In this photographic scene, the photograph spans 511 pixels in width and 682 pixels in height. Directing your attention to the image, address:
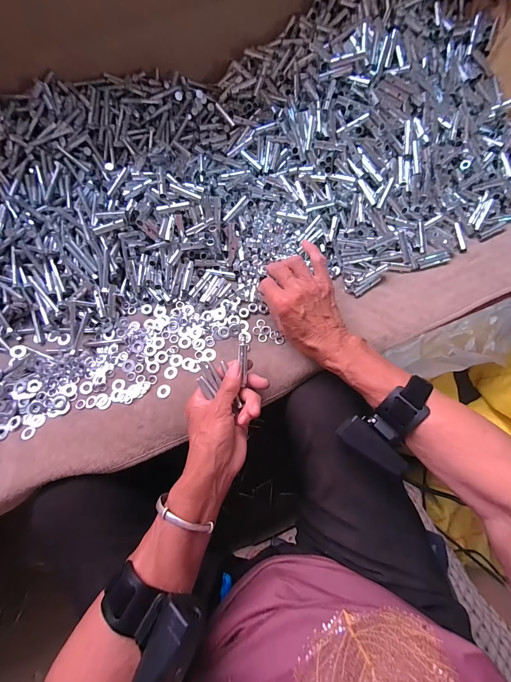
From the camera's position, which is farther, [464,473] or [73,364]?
[73,364]

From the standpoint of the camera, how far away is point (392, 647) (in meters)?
0.218

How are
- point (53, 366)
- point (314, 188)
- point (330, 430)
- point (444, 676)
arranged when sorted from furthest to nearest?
point (314, 188) → point (53, 366) → point (330, 430) → point (444, 676)

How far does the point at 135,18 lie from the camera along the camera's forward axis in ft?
1.372

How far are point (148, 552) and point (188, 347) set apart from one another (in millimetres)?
216

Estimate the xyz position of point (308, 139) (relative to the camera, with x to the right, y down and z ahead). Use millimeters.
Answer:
(74, -278, 397)

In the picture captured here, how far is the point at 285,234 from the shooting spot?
404mm

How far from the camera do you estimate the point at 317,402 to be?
13.58 inches

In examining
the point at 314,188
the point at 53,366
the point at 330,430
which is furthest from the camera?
the point at 314,188

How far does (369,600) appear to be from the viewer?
297 millimetres

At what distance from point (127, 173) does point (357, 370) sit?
38.6cm

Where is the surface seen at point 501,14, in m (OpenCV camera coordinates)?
(0.354, -0.470, 0.413)

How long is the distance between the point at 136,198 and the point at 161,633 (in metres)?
0.447

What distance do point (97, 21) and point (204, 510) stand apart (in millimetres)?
662

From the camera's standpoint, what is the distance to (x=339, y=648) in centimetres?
22.8

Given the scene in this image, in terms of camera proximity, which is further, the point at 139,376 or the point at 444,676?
the point at 139,376

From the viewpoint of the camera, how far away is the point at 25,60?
1.342 ft

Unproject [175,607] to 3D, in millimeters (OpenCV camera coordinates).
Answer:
(-60, 200, 215)

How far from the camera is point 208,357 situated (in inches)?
14.57

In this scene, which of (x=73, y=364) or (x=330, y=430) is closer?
(x=330, y=430)

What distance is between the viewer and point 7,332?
1.223 ft

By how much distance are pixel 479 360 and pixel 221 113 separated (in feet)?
1.769

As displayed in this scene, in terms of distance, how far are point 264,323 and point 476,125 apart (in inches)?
16.62
